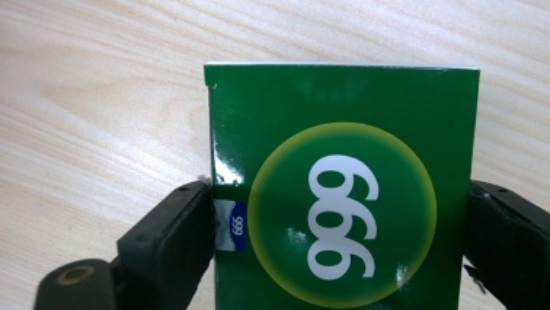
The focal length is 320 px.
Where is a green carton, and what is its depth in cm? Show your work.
Location: (344, 138)
Opposite edges: (216, 205), (464, 205)
Span in pixels = 464 - 216 = 248 px
Physical span ≈ 6.6 cm
Distance = focal length · physical span / span in pixels = 320 · 6.6 / 248 = 8.5 cm
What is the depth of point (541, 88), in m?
0.16
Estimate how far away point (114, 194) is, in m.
0.17
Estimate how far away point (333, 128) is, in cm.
8.0
